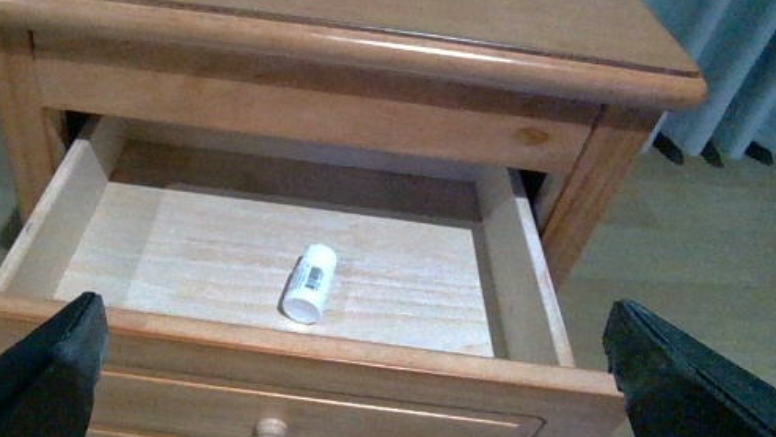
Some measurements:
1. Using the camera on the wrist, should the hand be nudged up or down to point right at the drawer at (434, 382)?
down
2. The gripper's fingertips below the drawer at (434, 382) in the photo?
no
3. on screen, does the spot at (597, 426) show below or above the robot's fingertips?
below
